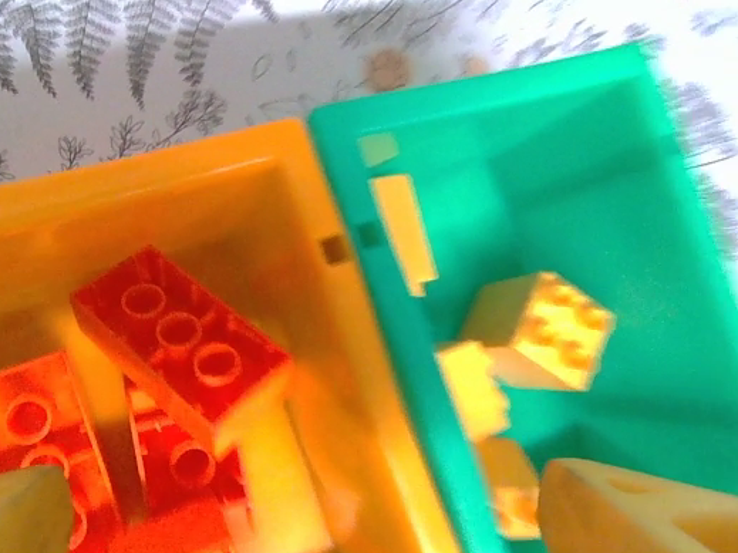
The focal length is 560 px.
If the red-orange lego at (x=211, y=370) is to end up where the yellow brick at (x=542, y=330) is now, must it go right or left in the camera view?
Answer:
Right.
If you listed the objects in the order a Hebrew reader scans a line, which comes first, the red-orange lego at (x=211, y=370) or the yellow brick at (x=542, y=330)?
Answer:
The yellow brick.
